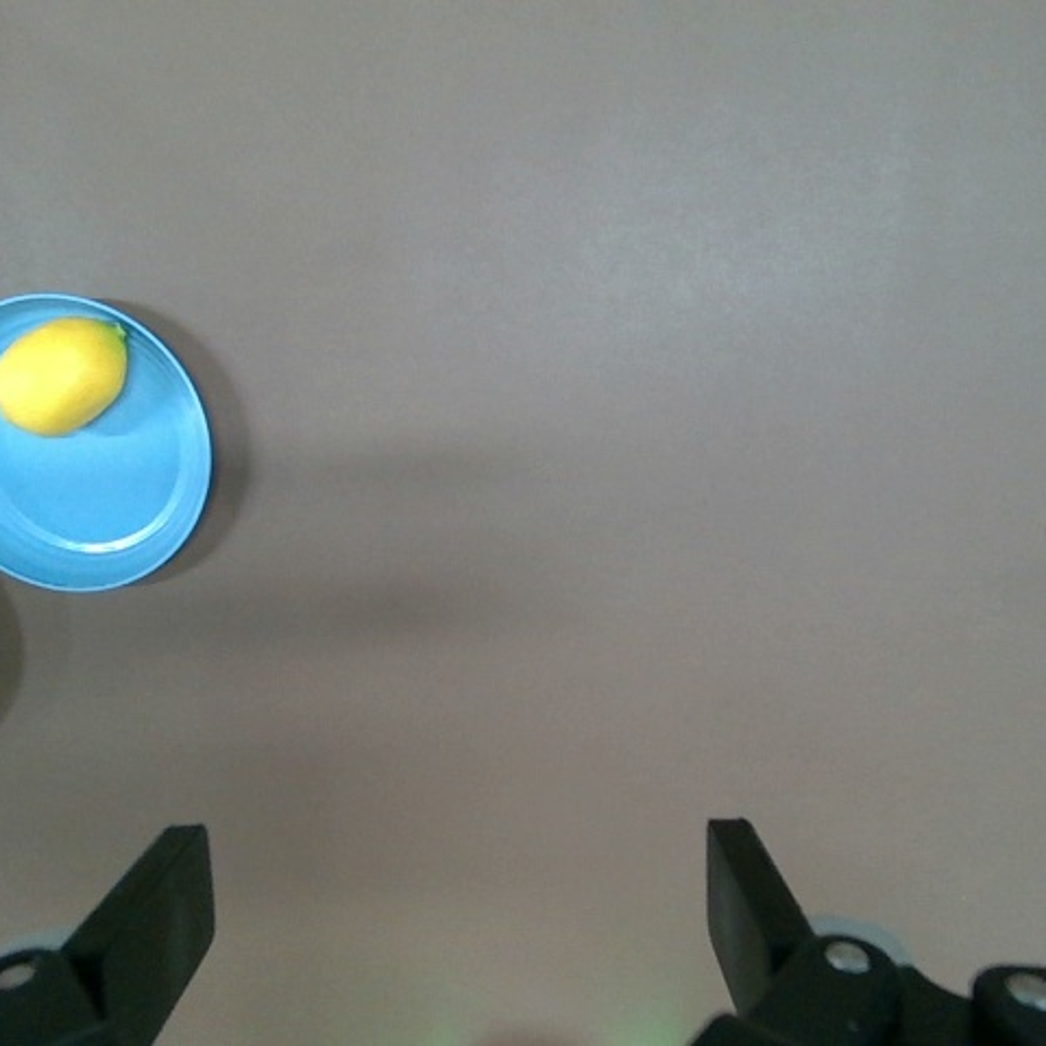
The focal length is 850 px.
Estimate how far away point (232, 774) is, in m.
0.636
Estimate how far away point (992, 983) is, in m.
0.098
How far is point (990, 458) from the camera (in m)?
0.570
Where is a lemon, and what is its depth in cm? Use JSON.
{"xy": [59, 375], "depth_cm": 51.8}
